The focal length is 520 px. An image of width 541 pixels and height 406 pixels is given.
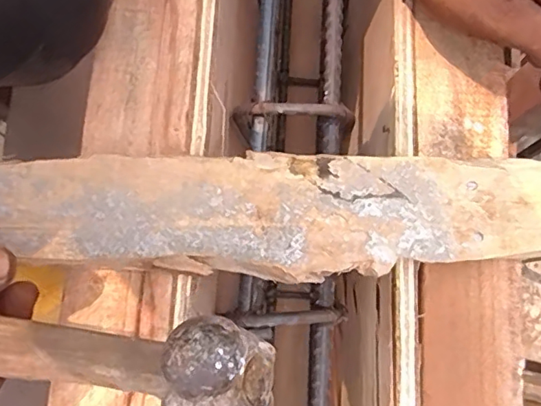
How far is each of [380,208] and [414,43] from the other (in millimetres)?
112

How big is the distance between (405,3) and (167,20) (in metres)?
0.145

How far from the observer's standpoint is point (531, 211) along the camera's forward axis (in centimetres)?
27.6

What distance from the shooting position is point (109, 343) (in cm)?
20.4

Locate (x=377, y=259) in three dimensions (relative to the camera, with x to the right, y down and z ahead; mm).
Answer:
(57, 30, 273)

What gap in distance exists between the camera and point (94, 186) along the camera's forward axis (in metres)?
0.280

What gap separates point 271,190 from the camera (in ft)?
0.913

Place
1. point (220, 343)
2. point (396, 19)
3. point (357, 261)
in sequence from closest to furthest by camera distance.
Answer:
point (220, 343) < point (357, 261) < point (396, 19)

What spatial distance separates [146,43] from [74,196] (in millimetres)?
101

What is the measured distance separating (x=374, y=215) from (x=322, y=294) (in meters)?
0.087

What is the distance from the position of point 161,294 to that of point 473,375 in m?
0.175

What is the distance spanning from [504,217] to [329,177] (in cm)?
9.8

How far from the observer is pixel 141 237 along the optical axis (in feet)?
0.903

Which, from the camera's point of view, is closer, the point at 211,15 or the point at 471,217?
the point at 471,217

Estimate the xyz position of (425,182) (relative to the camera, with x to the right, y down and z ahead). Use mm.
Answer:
(84, -11, 279)

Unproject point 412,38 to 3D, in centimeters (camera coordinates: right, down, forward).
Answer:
(8.8, -10.2, 31.4)

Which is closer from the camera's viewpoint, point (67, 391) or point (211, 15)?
point (67, 391)

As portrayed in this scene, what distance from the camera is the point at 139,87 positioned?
1.013 feet

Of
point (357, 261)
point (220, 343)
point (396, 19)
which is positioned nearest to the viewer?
point (220, 343)

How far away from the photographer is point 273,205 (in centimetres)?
27.7

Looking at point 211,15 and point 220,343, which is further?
point 211,15

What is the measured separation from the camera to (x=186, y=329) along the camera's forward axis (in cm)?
17.5

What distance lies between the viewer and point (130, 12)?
31.7cm
